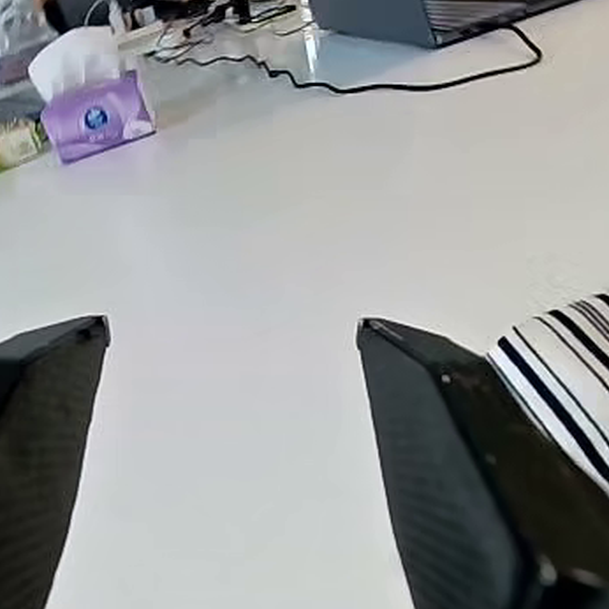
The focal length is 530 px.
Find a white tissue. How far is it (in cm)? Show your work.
Pixel: (73, 60)
Opposite edges: (31, 76), (117, 45)
Apparent size = √((117 - 31)² + (76 - 45)²) = 91 px
Physical size ≈ 10.6 cm
Distance from the camera = focal length · physical size / apparent size = 530 · 10.6 / 91 = 61.7 cm
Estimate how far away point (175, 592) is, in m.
0.175
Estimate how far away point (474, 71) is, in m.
0.431
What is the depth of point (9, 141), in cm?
67.1
